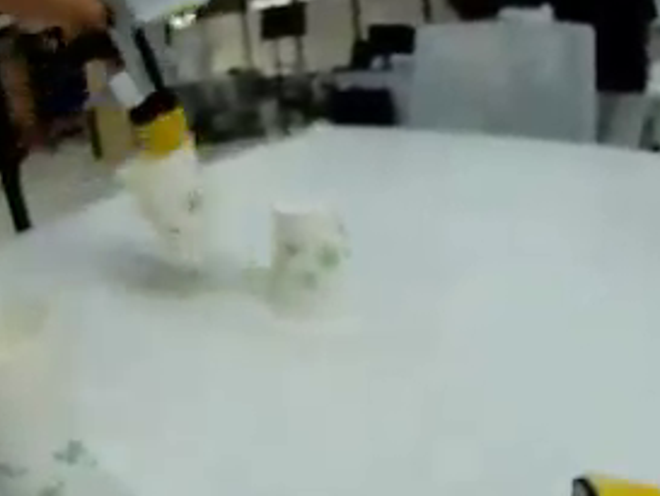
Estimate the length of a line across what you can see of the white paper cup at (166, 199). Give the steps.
Real span ≈ 9.9 cm
Endpoints: (155, 158), (186, 268)
Apparent span = √((186 - 155)² + (268 - 158)²) = 114 px
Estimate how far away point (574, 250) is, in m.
0.450
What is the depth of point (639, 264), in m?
0.399
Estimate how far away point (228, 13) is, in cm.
524.9
